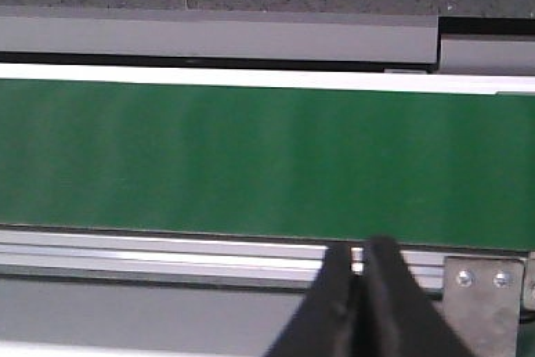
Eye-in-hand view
Compared with the jaws, the metal bracket near <480, 288> is off to the right.
The axial distance from the jaws to the metal bracket near <480, 288> is 14.7 centimetres.
